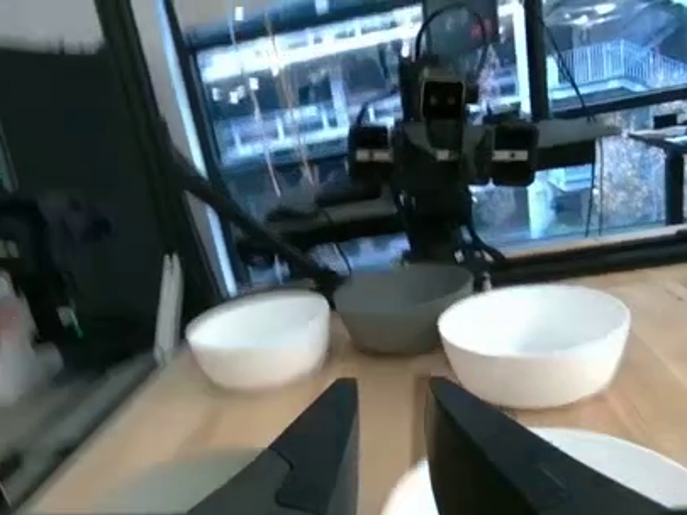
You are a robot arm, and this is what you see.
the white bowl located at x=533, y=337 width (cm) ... 14
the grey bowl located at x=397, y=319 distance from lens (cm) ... 56
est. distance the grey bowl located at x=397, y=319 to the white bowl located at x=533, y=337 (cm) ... 13
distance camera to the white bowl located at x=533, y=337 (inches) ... 21
